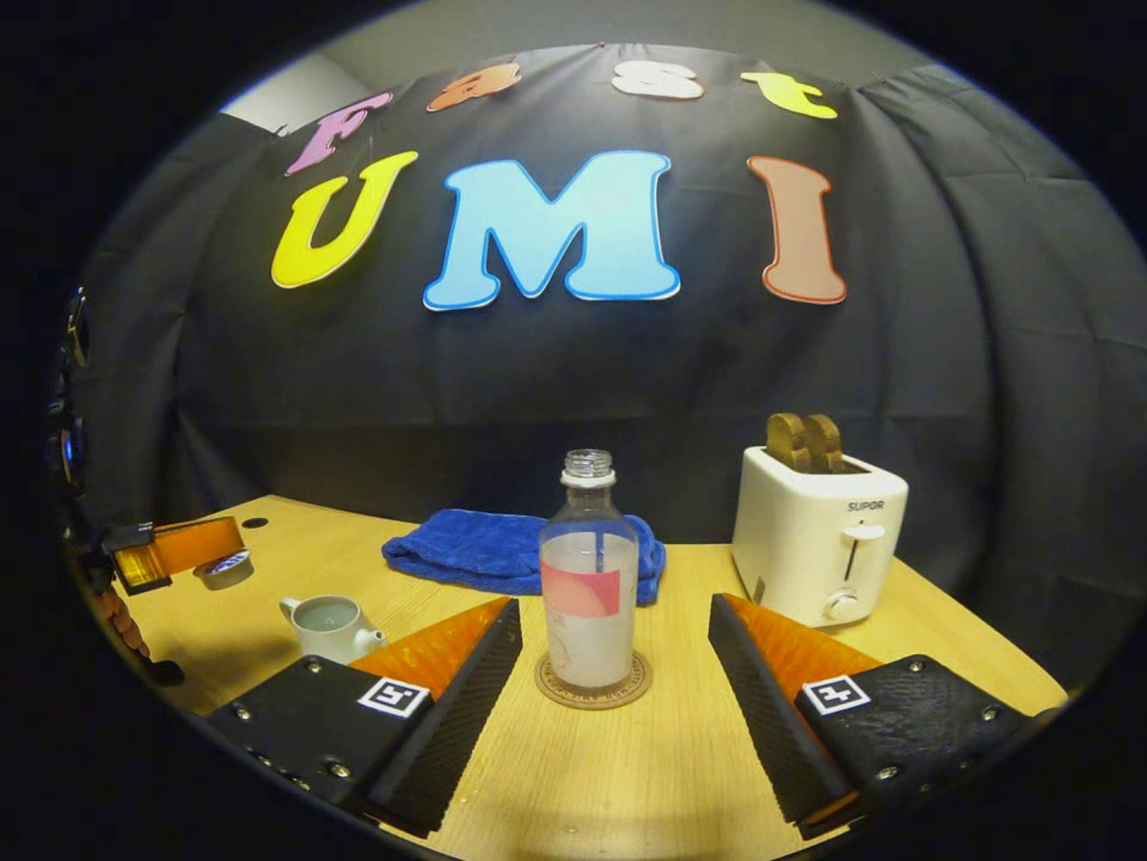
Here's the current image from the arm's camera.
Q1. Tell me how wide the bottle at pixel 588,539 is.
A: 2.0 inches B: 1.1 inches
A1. A

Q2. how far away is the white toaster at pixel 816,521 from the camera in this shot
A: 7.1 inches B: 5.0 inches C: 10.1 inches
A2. C

